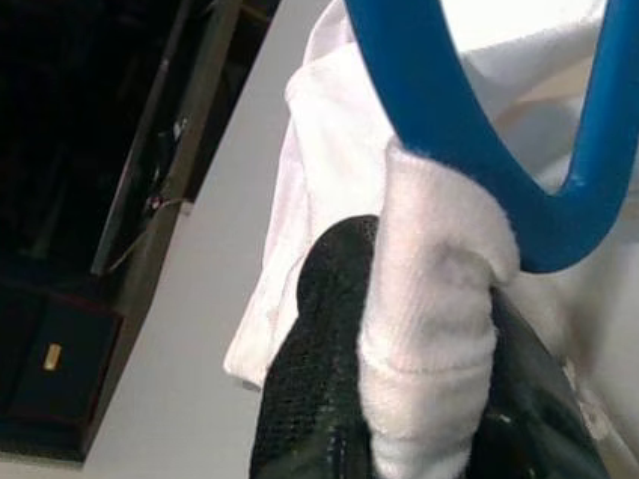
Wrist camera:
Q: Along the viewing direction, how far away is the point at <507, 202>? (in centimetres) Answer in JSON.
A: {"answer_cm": 6.4}
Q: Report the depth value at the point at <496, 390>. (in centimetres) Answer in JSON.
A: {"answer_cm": 6.1}
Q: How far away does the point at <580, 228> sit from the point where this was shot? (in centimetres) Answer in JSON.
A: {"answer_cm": 7.4}
